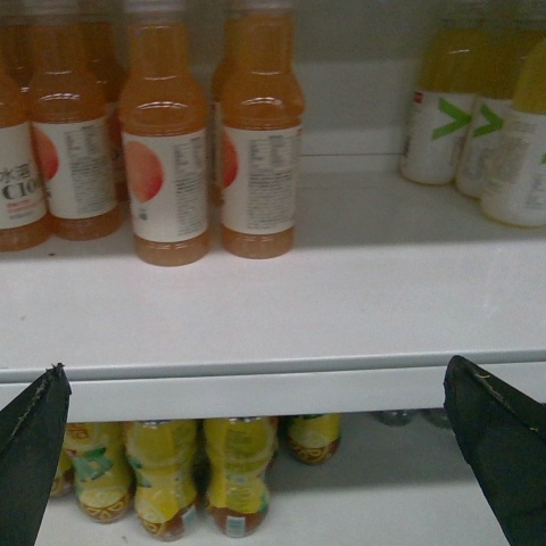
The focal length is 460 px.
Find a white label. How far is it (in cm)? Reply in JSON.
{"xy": [167, 165], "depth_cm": 32.7}
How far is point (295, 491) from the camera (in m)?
0.517
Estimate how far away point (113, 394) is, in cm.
28.0
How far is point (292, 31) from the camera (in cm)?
32.0
